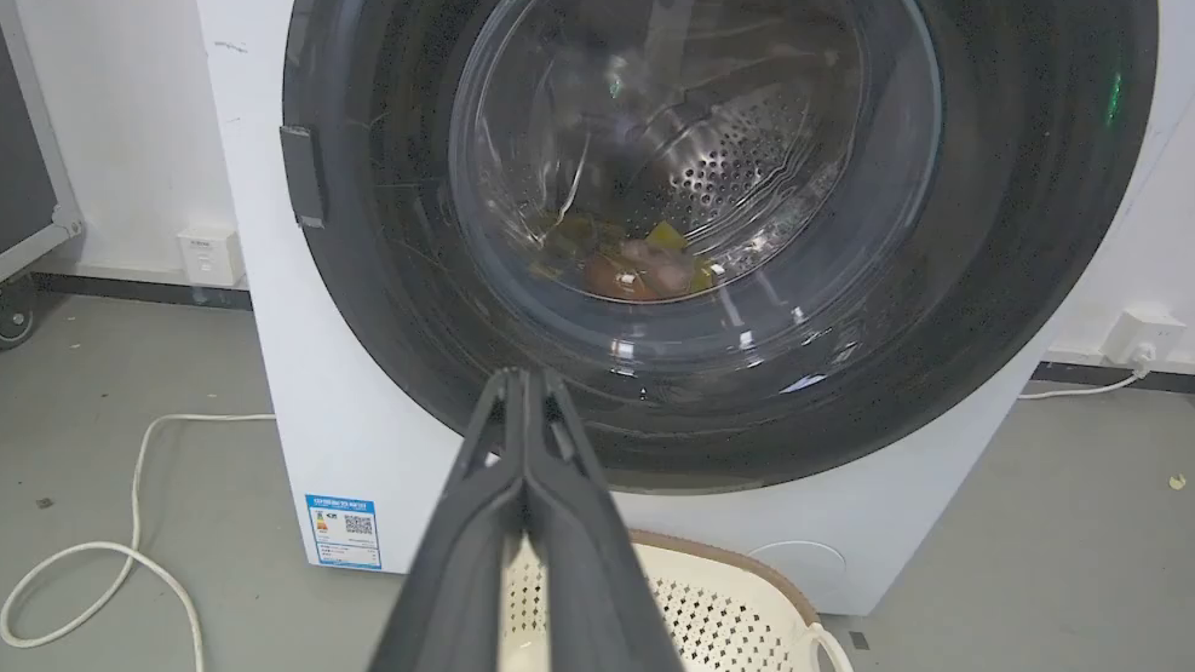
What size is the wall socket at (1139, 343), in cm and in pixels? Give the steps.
Actual size ≈ 11.8 cm
Opposite edges: (1126, 366), (1161, 308)
Apparent size = sqrt((1161 - 1126)^2 + (366 - 308)^2) = 68 px
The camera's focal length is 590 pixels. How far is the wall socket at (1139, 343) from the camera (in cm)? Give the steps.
Depth = focal length * actual size / apparent size = 590 * 11.8 / 68 = 102.4 cm
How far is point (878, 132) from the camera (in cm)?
37.8
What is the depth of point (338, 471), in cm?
56.0
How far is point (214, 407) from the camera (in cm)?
90.2
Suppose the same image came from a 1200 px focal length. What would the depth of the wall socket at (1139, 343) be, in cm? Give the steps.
Depth = focal length * actual size / apparent size = 1200 * 11.8 / 68 = 208.2 cm
